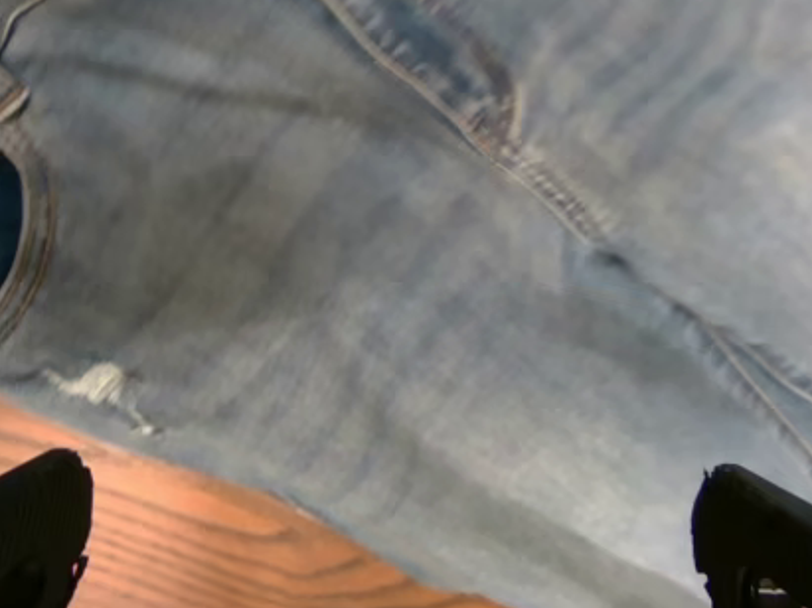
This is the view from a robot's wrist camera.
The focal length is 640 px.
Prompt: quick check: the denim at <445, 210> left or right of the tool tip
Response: right

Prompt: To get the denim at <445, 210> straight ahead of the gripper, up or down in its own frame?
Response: down

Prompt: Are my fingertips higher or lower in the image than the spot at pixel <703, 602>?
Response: higher

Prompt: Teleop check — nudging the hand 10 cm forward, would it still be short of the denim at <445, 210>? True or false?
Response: true

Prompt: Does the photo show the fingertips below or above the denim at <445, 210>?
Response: below

